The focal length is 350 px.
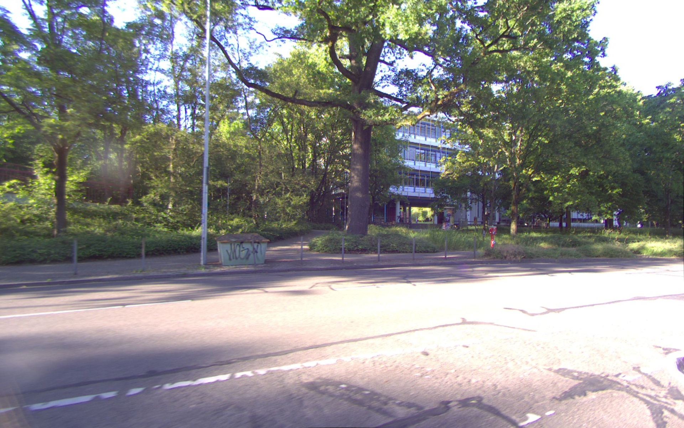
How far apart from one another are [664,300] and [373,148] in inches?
978

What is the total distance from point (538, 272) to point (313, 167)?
18.6 metres

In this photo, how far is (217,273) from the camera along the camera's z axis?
973cm

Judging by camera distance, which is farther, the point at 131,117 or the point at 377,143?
the point at 377,143

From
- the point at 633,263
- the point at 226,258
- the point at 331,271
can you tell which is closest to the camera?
the point at 331,271

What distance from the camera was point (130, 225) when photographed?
582 inches

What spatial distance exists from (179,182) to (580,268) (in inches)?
587

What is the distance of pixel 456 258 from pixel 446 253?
126cm

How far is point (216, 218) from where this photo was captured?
1842cm

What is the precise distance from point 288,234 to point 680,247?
20.2 meters

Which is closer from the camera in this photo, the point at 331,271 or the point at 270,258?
the point at 331,271

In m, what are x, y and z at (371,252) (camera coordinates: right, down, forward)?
(1.14, 1.48, 14.95)

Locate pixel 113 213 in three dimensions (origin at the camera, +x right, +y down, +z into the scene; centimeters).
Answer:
(-1025, -13, 1552)

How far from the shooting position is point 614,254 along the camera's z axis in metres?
16.7

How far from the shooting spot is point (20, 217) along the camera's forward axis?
44.5 feet

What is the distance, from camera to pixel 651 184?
107 ft

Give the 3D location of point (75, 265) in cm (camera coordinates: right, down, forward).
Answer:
(-801, 139, 1043)

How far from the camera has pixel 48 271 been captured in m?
9.14

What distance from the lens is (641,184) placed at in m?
35.1

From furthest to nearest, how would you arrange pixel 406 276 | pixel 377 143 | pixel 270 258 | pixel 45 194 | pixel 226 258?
pixel 377 143
pixel 45 194
pixel 270 258
pixel 226 258
pixel 406 276

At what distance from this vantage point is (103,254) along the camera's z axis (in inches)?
484

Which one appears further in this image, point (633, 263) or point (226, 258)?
point (633, 263)

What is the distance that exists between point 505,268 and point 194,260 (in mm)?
10164
